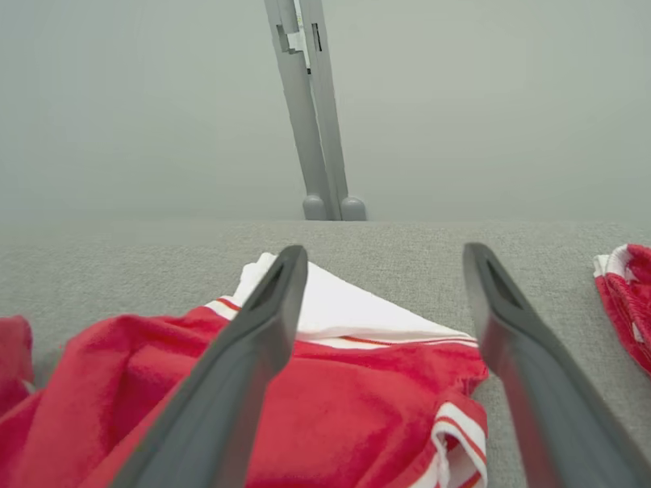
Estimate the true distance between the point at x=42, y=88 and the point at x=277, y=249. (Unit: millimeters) 645 millimeters
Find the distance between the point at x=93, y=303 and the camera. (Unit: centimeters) 29.9 centimeters
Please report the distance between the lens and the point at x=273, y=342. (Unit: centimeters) 8.7 centimeters
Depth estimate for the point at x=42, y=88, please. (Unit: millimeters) 711 millimeters
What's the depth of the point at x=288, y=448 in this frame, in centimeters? 15.8 centimeters
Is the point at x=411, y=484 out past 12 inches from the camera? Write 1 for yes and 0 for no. 0
